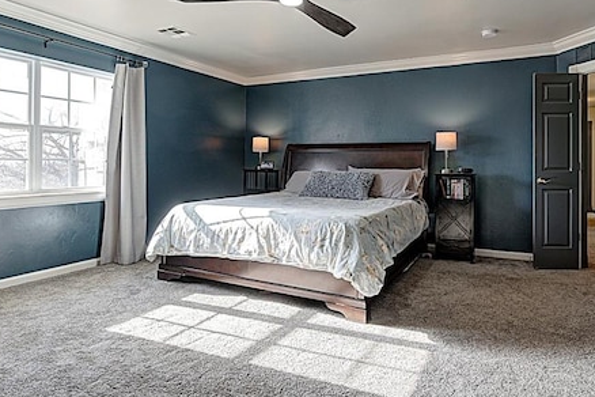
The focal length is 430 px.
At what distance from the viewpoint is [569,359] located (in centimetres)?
240

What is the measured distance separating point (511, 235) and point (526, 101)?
5.30 feet

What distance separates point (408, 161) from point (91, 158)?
3.73 m

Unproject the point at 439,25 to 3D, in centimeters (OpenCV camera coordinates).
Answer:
(142, -173, 412)

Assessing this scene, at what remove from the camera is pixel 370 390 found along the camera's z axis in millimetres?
2172

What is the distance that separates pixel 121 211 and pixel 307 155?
8.59ft

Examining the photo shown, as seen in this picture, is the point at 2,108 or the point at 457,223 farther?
the point at 457,223

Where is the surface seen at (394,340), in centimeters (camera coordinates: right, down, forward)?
(62, 89, 275)

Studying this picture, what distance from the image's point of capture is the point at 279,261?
3488 mm

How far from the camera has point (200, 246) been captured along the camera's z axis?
3.91 m

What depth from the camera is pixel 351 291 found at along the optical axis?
3.15m

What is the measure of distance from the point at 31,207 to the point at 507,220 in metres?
5.08

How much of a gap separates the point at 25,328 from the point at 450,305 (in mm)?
3037

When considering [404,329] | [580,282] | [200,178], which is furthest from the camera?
[200,178]

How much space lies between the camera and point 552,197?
4487mm

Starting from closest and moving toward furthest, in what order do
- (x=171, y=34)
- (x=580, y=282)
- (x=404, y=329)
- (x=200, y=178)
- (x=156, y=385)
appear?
(x=156, y=385) < (x=404, y=329) < (x=580, y=282) < (x=171, y=34) < (x=200, y=178)

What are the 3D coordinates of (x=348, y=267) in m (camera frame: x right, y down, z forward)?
(0.37, 0.48, 3.08)

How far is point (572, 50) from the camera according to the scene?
4460mm

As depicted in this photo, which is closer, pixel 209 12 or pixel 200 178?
pixel 209 12

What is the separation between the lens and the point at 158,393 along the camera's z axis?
2204mm

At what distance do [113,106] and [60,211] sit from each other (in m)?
1.21

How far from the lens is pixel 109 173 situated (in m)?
4.79

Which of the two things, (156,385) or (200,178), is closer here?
(156,385)
